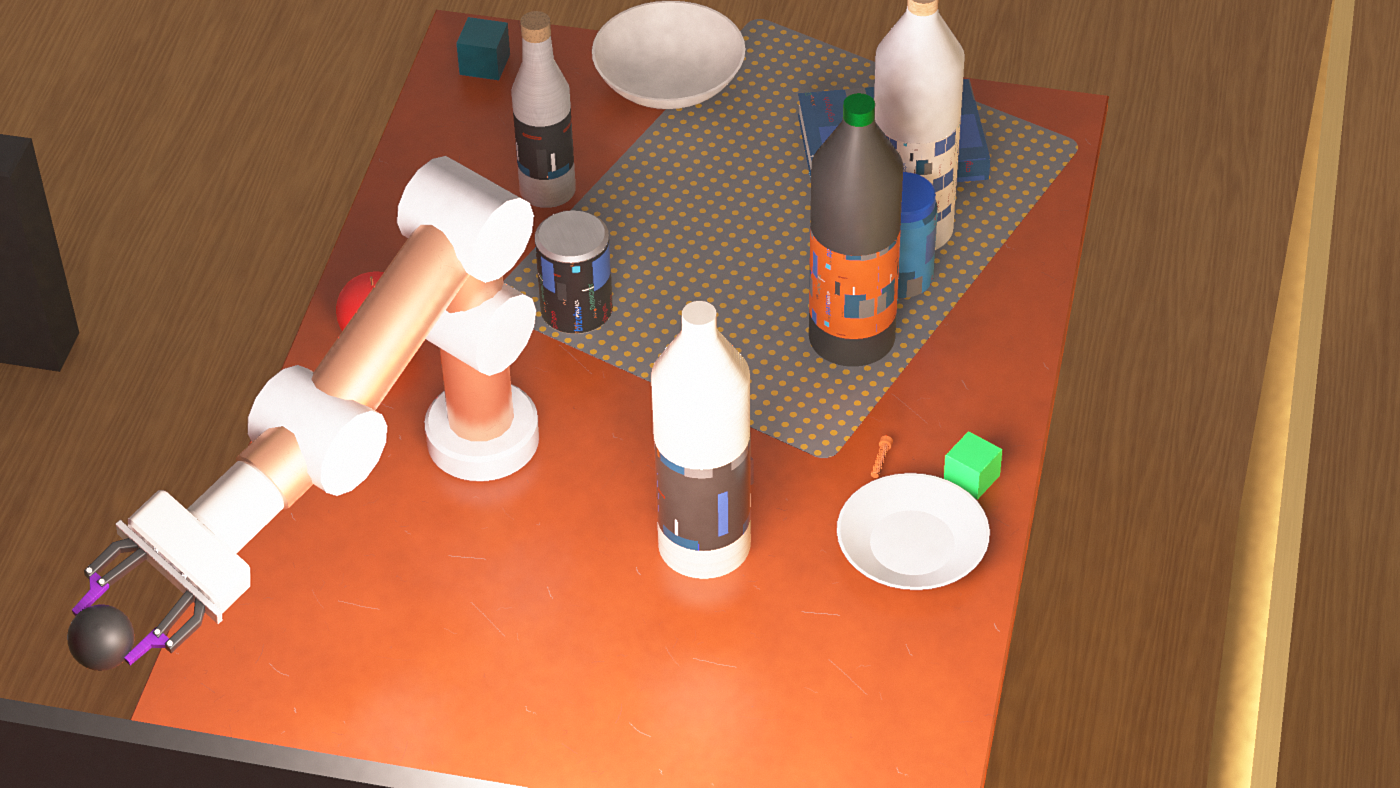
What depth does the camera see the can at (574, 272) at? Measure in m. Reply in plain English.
I'd say 2.90 m.
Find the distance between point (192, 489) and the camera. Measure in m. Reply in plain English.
The camera is 3.71 m from point (192, 489).
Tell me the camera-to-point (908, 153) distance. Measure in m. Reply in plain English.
It's 2.94 m away.
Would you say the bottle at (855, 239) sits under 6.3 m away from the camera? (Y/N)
Y.
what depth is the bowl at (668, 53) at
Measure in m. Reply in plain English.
Estimated at 3.26 m.
